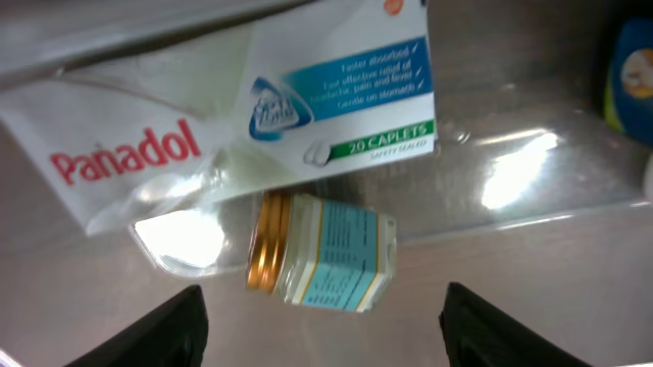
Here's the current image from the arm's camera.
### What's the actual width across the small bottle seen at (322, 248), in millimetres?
52

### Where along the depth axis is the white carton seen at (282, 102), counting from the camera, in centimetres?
8.9

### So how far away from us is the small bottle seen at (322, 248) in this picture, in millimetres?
114

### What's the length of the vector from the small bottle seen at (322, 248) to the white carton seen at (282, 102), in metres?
0.051

